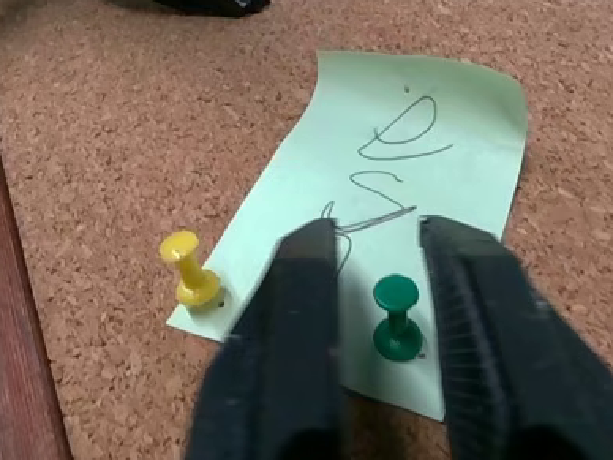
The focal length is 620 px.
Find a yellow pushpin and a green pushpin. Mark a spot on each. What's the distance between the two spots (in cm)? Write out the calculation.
Yellow pushpin: at (187, 269), depth: about 10.1 cm
Green pushpin: at (395, 310), depth: about 9.1 cm
Offset across the image: about 3.3 cm
Depth offset = 10.1 - 9.1 = 1.0 cm
Straight-line distance = sqrt(offset across the image^2 + depth offset^2) = sqrt(3.3^2 + 1.0^2) = 3.4 cm
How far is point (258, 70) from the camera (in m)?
0.159
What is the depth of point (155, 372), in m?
0.102
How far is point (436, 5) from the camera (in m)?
0.171
